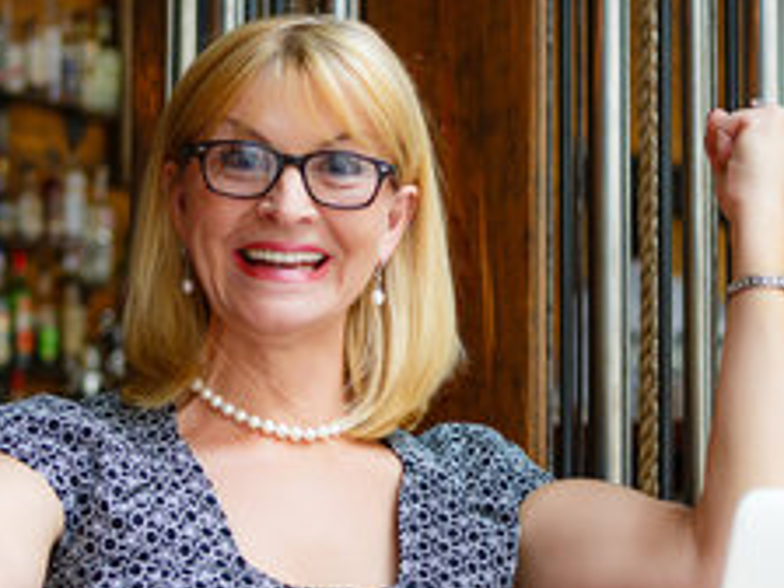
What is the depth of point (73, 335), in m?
5.887
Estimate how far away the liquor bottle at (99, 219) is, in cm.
594.9
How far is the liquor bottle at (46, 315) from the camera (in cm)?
580.5
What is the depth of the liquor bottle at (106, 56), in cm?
604.7
